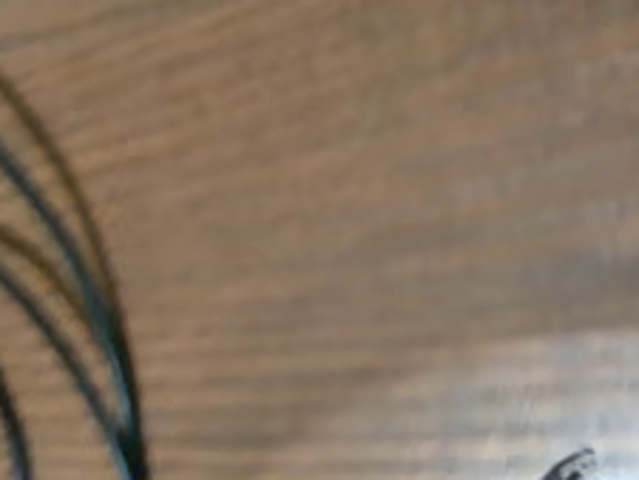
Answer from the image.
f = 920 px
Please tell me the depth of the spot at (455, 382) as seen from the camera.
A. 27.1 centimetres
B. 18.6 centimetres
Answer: B. 18.6 centimetres
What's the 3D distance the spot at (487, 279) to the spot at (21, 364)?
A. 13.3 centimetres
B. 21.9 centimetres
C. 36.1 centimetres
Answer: A. 13.3 centimetres
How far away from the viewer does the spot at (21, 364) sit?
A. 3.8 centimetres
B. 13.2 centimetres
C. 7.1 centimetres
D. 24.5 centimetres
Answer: D. 24.5 centimetres
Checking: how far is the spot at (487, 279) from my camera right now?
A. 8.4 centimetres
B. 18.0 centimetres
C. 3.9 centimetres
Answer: B. 18.0 centimetres
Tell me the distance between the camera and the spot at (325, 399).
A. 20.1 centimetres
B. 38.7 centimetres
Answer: A. 20.1 centimetres
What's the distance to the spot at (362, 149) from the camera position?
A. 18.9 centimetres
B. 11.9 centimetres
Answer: A. 18.9 centimetres
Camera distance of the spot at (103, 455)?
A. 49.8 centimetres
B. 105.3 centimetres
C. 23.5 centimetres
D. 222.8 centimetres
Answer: C. 23.5 centimetres
